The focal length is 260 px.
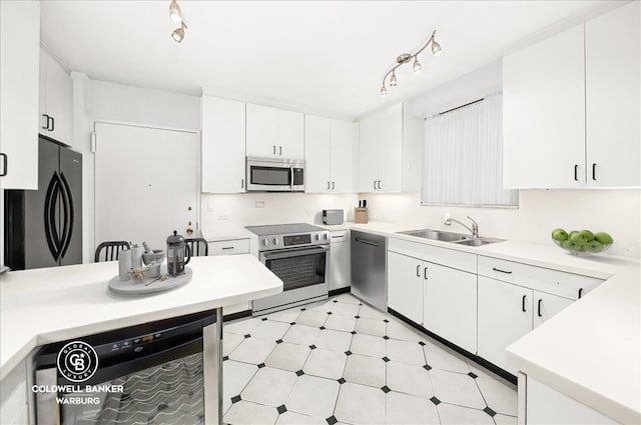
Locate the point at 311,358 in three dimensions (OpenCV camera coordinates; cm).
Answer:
(-7, 122, 214)

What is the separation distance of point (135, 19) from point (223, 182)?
156cm

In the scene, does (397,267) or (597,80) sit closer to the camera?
(597,80)

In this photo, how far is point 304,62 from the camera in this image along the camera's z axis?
7.55ft

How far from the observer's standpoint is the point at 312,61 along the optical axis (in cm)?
228

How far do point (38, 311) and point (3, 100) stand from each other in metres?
1.09

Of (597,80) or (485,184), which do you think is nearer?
(597,80)

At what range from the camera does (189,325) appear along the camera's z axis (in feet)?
3.60

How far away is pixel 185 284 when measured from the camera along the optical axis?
4.18 feet

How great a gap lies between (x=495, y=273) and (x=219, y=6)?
103 inches

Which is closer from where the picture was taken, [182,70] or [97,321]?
[97,321]

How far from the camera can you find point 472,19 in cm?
172

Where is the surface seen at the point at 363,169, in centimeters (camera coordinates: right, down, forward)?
(62, -63, 372)

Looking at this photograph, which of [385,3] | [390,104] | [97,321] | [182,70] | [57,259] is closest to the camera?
[97,321]

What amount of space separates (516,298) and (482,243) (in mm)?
755

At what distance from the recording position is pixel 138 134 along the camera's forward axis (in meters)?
2.80

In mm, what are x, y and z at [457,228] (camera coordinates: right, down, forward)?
(1504, 176, 2818)

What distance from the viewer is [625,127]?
151cm

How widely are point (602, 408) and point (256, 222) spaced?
327 centimetres

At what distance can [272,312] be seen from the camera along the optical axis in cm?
291

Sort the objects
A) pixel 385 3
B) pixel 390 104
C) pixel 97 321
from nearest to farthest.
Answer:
1. pixel 97 321
2. pixel 385 3
3. pixel 390 104

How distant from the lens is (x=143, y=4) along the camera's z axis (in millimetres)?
1598

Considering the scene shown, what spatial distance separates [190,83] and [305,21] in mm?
1613
